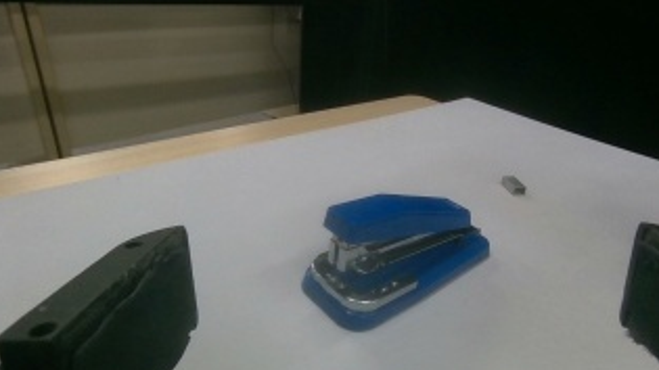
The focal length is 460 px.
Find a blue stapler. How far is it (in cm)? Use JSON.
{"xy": [406, 241], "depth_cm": 28.2}
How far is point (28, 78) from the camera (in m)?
1.21
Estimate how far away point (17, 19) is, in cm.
114.2
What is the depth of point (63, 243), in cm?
29.3
